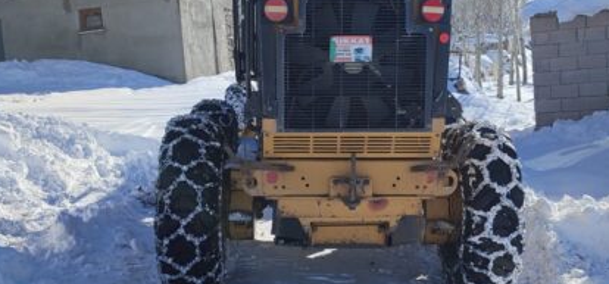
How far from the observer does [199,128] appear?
5.31m

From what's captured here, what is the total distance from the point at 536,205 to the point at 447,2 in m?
2.77

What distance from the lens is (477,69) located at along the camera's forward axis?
29.6 m

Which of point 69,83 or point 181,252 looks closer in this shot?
point 181,252

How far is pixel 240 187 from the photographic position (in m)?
5.26

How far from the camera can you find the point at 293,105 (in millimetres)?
4896

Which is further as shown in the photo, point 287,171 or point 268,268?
point 268,268

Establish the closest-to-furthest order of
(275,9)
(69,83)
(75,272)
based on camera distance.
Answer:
1. (275,9)
2. (75,272)
3. (69,83)

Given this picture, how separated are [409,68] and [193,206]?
1.63 meters

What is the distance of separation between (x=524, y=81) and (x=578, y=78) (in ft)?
76.5

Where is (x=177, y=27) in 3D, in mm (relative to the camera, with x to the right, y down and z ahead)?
(-3418, -3086, 21314)

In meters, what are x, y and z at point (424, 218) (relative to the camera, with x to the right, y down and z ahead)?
(0.80, 0.51, 5.18)

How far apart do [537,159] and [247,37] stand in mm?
5114

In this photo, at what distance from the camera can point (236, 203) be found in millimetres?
5432

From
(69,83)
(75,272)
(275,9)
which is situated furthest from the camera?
(69,83)

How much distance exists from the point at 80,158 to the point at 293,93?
19.2ft

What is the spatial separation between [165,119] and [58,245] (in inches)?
313

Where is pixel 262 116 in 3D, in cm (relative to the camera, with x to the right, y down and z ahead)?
(-26, -16, 495)

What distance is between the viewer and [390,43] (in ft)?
16.0

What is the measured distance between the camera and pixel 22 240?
648 cm

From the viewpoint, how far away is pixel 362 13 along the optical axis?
4.82 metres

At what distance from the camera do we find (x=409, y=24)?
4.81 meters

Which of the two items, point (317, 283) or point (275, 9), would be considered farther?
point (317, 283)
